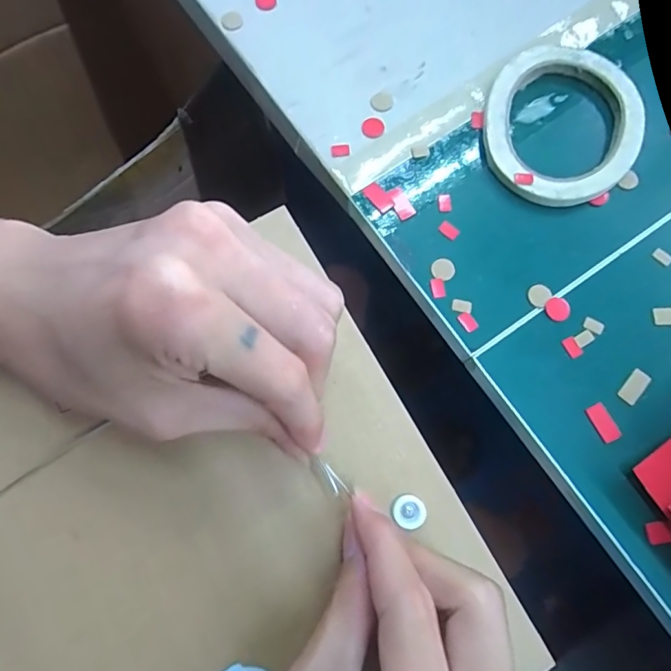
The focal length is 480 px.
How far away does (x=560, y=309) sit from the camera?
0.277 m

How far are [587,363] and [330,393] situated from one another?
0.523 feet

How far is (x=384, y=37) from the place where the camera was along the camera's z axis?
12.53 inches

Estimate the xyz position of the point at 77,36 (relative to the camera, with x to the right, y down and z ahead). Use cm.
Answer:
(-42.4, -49.2, 79.6)

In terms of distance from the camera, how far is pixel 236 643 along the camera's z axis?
18.6cm

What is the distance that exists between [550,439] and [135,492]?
0.206m

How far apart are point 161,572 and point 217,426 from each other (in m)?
0.069

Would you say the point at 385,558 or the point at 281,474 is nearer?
the point at 385,558

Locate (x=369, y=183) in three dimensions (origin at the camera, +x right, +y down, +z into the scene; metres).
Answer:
(0.021, -0.092, 0.293)

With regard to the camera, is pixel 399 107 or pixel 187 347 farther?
pixel 399 107

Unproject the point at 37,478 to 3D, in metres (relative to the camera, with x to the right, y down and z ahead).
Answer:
(-0.116, 0.056, 0.189)

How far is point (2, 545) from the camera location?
186mm

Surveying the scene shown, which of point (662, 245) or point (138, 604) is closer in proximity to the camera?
point (138, 604)

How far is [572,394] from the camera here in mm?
266

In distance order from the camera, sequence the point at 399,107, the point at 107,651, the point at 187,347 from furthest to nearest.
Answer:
1. the point at 399,107
2. the point at 107,651
3. the point at 187,347

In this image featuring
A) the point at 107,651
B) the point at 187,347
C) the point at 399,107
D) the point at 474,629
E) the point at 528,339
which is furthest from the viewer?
the point at 399,107

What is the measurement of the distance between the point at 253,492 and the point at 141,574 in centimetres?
5.1

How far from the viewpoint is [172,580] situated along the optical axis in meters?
0.186

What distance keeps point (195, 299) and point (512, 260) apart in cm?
21.7

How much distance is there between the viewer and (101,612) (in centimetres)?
18.1

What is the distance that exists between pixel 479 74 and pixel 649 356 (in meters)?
0.202

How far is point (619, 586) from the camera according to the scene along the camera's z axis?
84.5 centimetres

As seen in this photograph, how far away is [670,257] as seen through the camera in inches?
11.22
